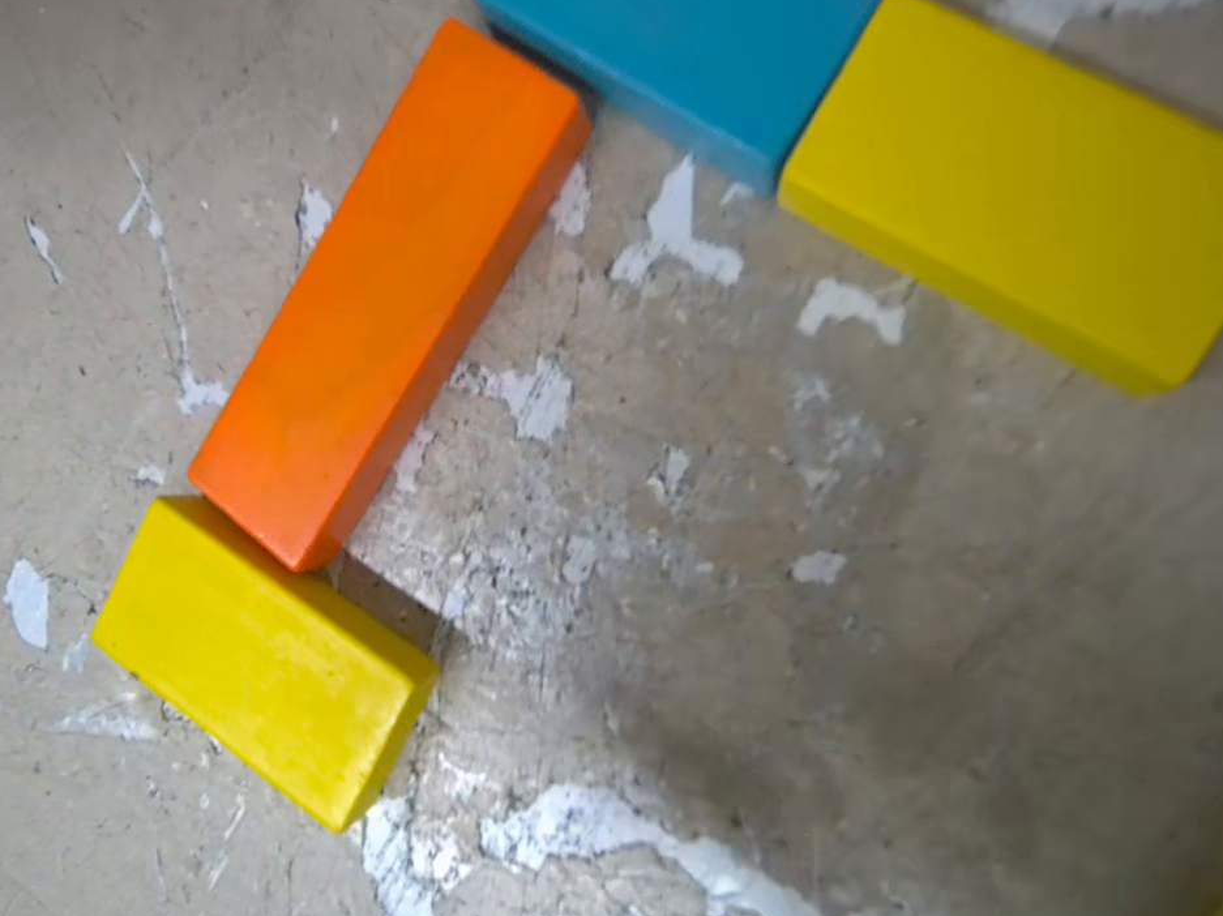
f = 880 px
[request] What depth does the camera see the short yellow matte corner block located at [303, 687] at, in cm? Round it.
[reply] 15 cm.
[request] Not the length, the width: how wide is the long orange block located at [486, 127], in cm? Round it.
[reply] 3 cm.
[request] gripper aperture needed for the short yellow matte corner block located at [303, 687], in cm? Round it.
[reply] 3 cm.
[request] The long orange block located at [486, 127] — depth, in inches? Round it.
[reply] 6 in.
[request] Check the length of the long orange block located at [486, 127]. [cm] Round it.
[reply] 9 cm.
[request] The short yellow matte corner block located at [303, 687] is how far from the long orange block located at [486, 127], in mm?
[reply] 94 mm.
